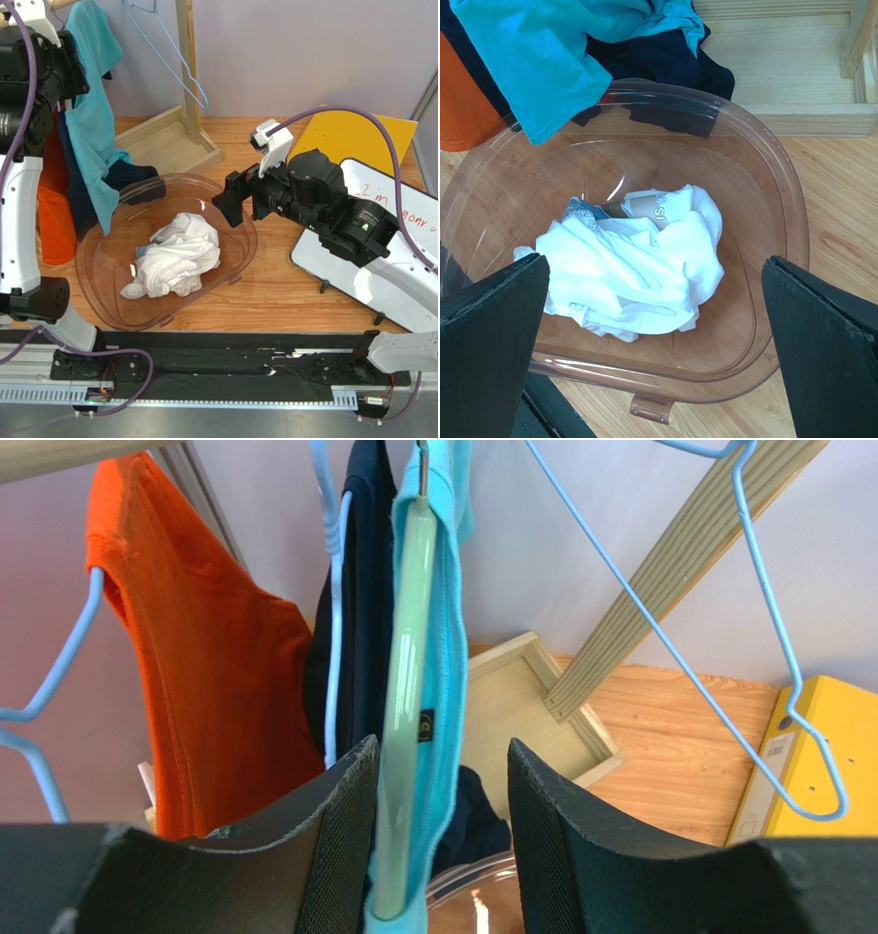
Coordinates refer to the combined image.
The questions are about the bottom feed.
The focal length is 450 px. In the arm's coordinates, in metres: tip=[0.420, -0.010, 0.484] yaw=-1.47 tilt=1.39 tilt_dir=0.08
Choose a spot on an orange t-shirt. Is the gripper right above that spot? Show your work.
Orange t-shirt: at (206, 666)
Going straight down, the gripper lands at: (438, 771)
Offset right in the picture: about -0.156 m
Offset up in the picture: about 0.109 m
Picture right, in the arm's axes = (cos(yaw), sin(yaw)) = (cos(-1.47), sin(-1.47)) = (0.101, -0.995)
Picture up, in the arm's axes = (-sin(yaw), cos(yaw)) = (0.995, 0.101)
Move = offset right * picture right + offset up * picture up = -0.156 * (0.101, -0.995) + 0.109 * (0.995, 0.101) = (0.093, 0.166) m
New position = tip + move = (0.420, -0.010) + (0.093, 0.166) = (0.513, 0.156) m
Length of the move = sqrt(0.093^2 + 0.166^2) = 0.190 m
Lined up (within 0.02 m)? 0.190 >= 0.02, so no
